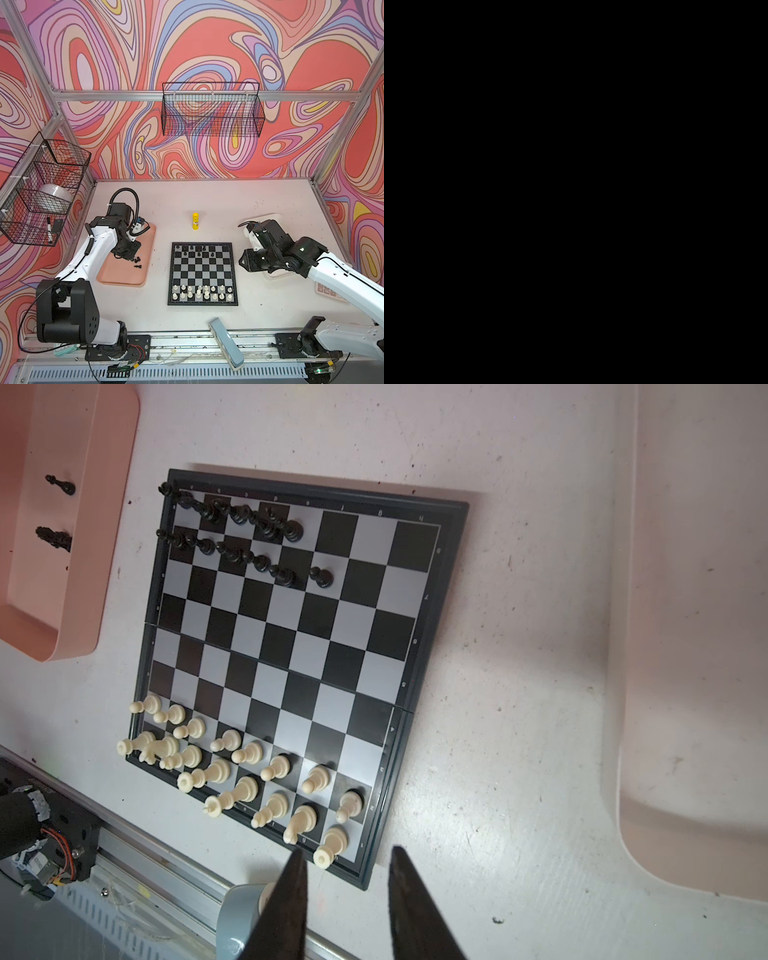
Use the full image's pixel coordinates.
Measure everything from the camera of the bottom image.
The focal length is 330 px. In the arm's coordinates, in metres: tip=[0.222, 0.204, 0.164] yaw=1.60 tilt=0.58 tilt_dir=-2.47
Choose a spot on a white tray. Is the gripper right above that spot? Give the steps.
White tray: at (731, 641)
Where the gripper would land: (419, 750)
Offset right in the picture ≈ 0.162 m
Offset up in the picture ≈ 0.066 m
Picture right, in the arm's axes = (cos(yaw), sin(yaw)) = (cos(1.60), sin(1.60)) = (-0.029, 1.000)
Picture up, in the arm's axes = (-sin(yaw), cos(yaw)) = (-1.000, -0.029)
Move = offset right × picture right + offset up × picture up = 0.162 × (-0.029, 1.000) + 0.066 × (-1.000, -0.029) = (-0.071, 0.160) m
New position = tip + move = (0.222, 0.204) + (-0.071, 0.160) = (0.151, 0.364) m
Length of the move = √((-0.071)² + 0.160²) = 0.175 m
Lined up (within 0.02 m)? 0.175 ≥ 0.02, so no
